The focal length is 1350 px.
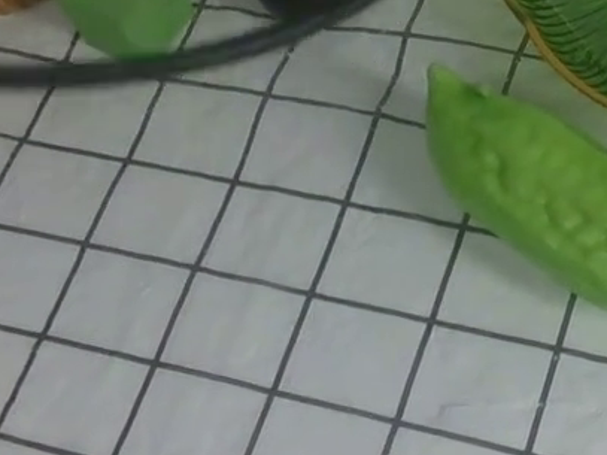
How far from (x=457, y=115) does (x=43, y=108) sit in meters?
0.195

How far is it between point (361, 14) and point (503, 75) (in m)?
0.071

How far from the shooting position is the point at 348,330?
49.6 centimetres

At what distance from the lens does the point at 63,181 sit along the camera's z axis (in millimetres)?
565

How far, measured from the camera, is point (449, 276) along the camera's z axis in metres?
0.496

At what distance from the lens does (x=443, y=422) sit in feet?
1.537

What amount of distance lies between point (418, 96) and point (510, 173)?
0.290 ft

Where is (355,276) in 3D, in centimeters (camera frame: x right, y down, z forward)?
(1.9, 1.8, 50.7)

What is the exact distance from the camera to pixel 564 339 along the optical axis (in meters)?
0.471

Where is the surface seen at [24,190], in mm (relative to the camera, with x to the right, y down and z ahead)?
(-112, -15, 568)

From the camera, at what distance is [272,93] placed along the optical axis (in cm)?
55.9

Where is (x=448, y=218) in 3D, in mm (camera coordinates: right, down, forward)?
(54, -3, 508)

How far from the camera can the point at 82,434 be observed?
505 mm

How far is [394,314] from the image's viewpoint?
49.4 centimetres

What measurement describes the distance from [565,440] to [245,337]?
126 mm

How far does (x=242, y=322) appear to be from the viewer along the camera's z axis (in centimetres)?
51.0

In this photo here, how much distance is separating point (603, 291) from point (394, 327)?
8.3 cm

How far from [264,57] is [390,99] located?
6.1 centimetres

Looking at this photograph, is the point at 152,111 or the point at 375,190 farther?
the point at 152,111
